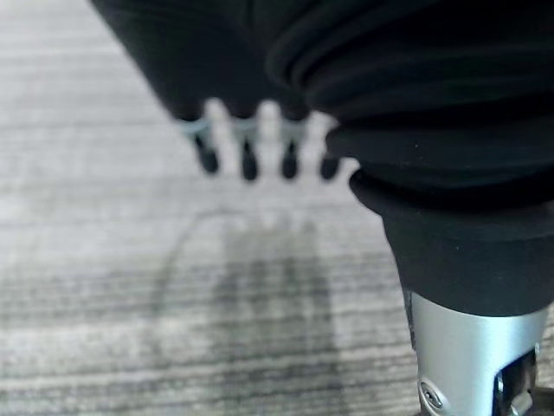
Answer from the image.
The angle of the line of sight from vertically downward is 26 degrees.
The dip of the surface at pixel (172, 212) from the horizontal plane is 0 degrees.
